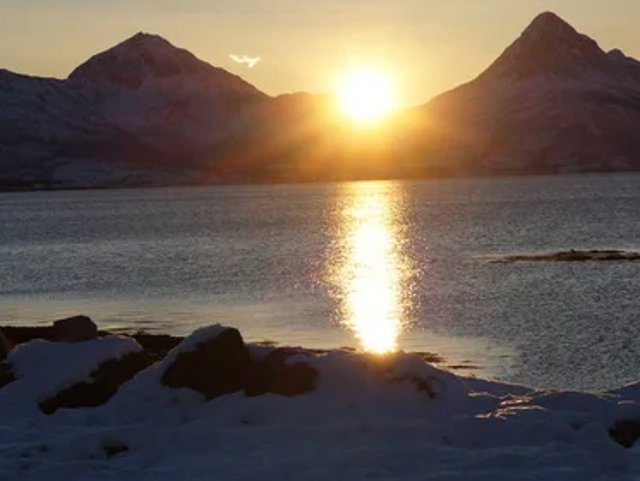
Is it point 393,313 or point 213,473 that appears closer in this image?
point 213,473

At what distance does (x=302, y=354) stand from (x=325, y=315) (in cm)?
3520

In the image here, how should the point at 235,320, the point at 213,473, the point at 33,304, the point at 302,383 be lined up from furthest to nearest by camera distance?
1. the point at 33,304
2. the point at 235,320
3. the point at 302,383
4. the point at 213,473

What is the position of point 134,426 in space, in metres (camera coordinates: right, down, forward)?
(-2.54, 2.55, 15.82)

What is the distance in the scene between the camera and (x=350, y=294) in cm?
6259

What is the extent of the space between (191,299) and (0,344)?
35.5m

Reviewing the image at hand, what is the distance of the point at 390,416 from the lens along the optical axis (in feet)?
51.4

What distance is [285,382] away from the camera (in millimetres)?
16741

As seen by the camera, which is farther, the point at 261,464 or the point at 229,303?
the point at 229,303

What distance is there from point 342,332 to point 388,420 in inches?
1205

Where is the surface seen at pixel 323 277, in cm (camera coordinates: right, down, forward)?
(22, 235, 7337)

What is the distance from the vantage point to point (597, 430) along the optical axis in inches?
593

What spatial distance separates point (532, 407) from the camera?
15870mm

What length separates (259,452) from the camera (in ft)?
48.1

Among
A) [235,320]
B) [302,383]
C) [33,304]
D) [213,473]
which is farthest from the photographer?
[33,304]

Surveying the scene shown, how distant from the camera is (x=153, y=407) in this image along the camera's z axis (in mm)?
16654

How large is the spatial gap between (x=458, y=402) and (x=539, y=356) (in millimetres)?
22254

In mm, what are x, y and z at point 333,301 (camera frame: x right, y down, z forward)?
(699, 3107, 58835)

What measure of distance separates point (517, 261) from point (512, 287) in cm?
1854

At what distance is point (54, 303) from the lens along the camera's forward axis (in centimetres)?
5978

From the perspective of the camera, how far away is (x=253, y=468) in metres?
14.1

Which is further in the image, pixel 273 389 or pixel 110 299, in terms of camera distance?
pixel 110 299

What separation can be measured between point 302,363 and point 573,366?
67.7 ft
